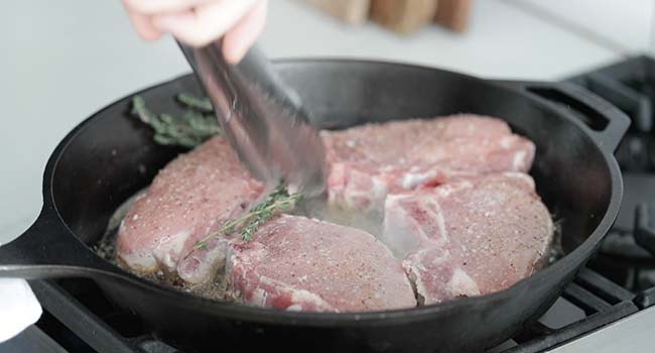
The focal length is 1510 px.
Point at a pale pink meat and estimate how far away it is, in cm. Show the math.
Location: (419, 156)
Endpoints: (333, 168), (528, 140)
Apparent span = √((528 - 333)² + (168 - 140)²) = 197 px
Real span ≈ 12.3 cm
Depth = focal length · real span / apparent span = 1510 · 12.3 / 197 = 94.3 cm
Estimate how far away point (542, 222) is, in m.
0.865
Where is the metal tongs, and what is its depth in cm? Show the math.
Location: (261, 118)
Endpoints: (182, 43), (321, 193)
Apparent span = √((321 - 182)² + (193 - 43)²) = 205 px
Real span ≈ 11.4 cm
Depth = focal length · real span / apparent span = 1510 · 11.4 / 205 = 84.0 cm
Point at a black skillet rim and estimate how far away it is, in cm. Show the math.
Location: (349, 316)
Endpoints: (71, 235), (603, 235)
Apparent span = 603 - 71 = 532 px
Real span ≈ 25.2 cm
Depth = focal length · real span / apparent span = 1510 · 25.2 / 532 = 71.5 cm
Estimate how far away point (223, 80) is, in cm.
82.7
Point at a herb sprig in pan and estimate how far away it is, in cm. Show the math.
Location: (255, 216)
Endpoints: (185, 256), (298, 193)
Apparent span = √((298 - 185)² + (256 - 193)²) = 129 px
Real span ≈ 7.4 cm
Depth = focal length · real span / apparent span = 1510 · 7.4 / 129 = 86.6 cm
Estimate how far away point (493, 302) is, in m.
0.730
